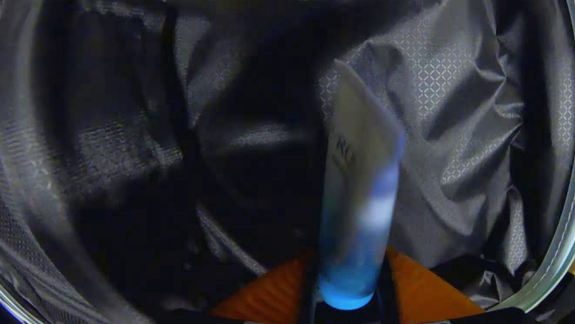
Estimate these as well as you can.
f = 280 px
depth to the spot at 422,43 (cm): 12.2
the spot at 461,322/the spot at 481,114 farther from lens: spot at 481,114
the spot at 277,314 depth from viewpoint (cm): 8.6
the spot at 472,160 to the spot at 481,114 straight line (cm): 3.5
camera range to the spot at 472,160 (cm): 14.7
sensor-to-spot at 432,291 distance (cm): 8.7
